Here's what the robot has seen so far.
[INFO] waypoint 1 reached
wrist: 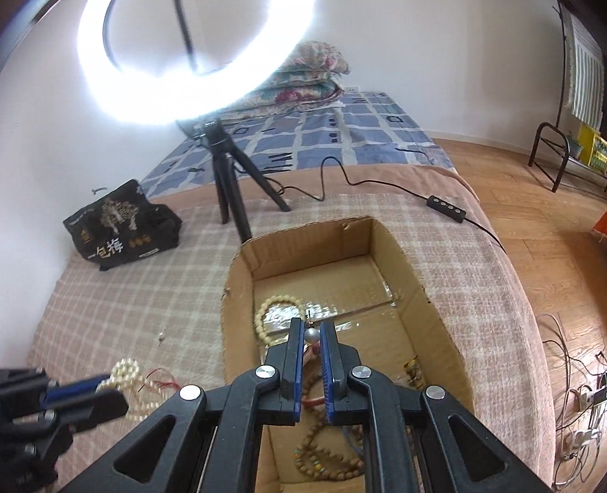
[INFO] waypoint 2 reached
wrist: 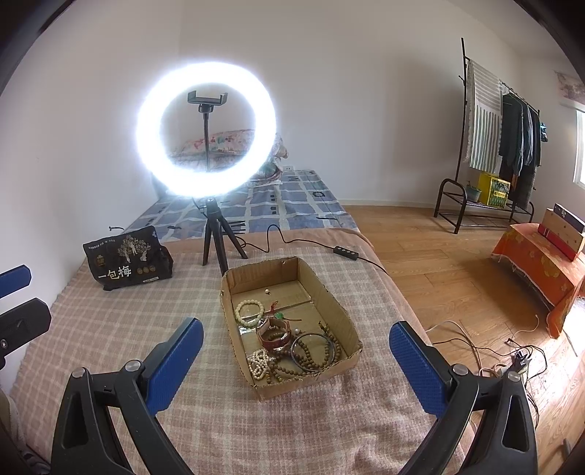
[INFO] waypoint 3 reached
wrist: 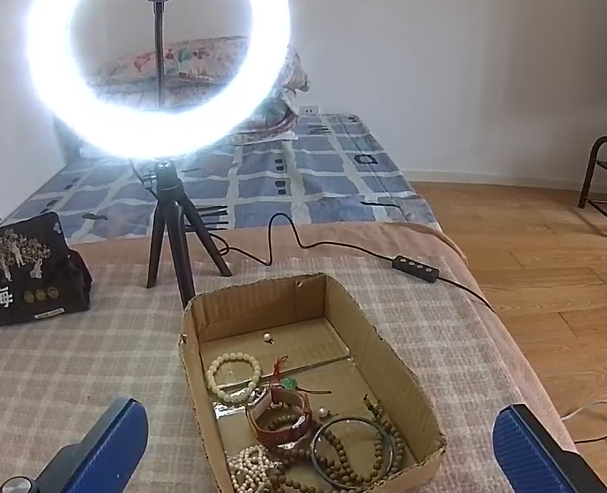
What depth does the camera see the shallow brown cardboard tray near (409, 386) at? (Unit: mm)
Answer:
334
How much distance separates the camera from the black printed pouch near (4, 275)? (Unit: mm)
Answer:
457
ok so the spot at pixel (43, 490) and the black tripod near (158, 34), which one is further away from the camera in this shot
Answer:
black tripod near (158, 34)
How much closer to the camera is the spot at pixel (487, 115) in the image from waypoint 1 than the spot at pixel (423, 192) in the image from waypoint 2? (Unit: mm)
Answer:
695
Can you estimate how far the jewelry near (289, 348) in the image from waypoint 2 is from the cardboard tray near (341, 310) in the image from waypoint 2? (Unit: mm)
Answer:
105
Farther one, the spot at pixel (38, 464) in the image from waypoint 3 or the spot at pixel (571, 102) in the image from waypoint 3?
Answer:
spot at pixel (571, 102) in the image from waypoint 3
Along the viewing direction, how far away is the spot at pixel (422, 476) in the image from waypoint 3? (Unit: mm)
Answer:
270
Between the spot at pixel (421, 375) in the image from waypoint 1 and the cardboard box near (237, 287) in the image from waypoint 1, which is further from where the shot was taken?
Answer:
cardboard box near (237, 287) in the image from waypoint 1
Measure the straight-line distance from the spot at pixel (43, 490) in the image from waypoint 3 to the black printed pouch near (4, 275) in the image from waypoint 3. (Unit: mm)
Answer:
531
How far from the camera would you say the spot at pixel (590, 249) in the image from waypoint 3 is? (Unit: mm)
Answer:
1322
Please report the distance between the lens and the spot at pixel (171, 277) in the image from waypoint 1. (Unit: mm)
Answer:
336
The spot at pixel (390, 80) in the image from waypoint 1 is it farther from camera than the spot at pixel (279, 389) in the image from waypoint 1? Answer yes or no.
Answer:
Yes.
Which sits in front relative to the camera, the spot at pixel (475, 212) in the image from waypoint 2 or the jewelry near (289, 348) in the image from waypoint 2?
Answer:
jewelry near (289, 348) in the image from waypoint 2
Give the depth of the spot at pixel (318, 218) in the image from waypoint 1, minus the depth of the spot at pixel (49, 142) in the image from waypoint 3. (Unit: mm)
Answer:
-713
